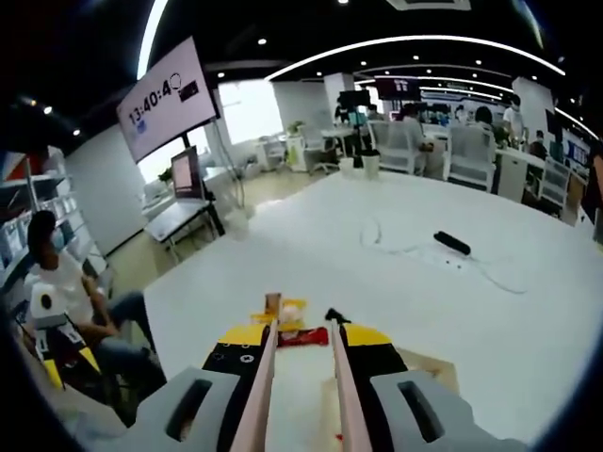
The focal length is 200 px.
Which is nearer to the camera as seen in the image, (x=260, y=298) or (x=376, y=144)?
(x=260, y=298)

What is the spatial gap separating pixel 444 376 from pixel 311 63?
238.52 inches

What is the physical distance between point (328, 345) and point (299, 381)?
8.2 centimetres

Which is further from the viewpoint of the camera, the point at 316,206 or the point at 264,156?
the point at 264,156

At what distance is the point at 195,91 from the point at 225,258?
1.863 ft

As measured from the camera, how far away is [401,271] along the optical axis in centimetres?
40.2

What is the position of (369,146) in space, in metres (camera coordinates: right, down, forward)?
(1.400, -1.893, 3.870)

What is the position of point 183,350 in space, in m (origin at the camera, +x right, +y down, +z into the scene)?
(-0.259, 0.249, 0.312)

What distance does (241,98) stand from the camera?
399.2 centimetres

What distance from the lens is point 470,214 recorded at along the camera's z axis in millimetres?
517

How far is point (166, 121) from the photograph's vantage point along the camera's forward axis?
1.748 feet

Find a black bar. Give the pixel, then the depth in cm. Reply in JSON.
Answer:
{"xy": [453, 243], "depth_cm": 41.1}

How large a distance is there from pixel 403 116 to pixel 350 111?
6.828 feet

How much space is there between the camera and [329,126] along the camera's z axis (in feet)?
19.00

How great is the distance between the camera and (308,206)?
77.2 cm

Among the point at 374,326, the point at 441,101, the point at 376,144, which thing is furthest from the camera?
the point at 441,101

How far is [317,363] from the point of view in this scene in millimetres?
275

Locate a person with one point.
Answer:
(67, 292)

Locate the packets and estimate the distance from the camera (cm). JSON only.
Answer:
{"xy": [287, 316], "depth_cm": 35.0}

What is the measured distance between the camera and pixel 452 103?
3.66 metres
